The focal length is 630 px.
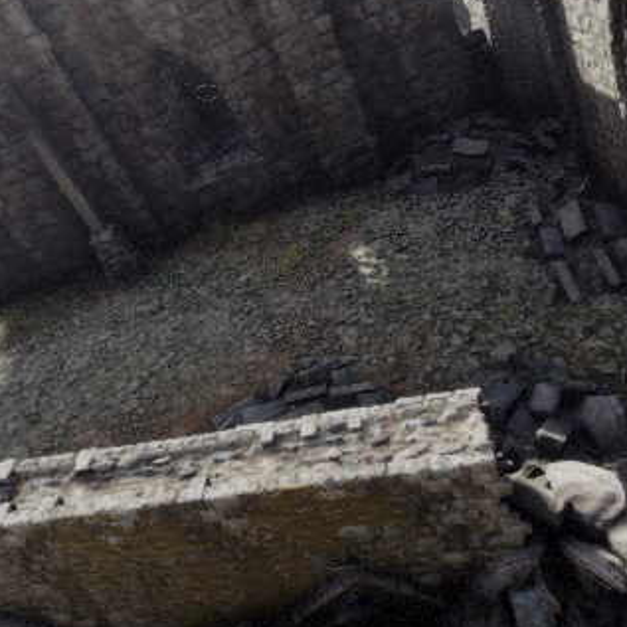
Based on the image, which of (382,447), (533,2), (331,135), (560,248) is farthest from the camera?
(331,135)

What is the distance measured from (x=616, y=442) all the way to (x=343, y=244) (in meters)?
6.68

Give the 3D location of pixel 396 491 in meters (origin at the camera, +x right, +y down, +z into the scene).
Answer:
(0.79, 1.61, 6.14)

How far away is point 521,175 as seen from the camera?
12.3 meters

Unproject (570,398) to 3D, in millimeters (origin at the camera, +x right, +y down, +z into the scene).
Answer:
(3225, 1018, 7988)

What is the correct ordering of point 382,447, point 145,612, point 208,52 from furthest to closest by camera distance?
point 208,52
point 145,612
point 382,447

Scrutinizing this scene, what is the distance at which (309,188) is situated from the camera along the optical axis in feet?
49.4

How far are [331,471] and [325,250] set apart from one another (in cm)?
703

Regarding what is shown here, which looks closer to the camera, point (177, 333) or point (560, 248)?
point (560, 248)

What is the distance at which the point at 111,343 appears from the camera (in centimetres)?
1268

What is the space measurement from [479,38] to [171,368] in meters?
9.44

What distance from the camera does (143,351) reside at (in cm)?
1204

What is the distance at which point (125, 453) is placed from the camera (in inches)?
279

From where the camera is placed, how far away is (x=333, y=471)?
6168 mm

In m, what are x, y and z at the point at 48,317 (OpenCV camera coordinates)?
(-5.74, -0.01, 14.20)

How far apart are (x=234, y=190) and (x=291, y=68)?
3.35 metres

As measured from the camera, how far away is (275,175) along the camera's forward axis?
14.8 m

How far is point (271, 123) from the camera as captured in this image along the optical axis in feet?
46.1

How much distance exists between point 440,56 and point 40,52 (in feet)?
27.7

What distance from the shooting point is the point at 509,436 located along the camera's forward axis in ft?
25.2

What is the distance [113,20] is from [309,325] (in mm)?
7682

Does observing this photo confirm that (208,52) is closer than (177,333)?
No
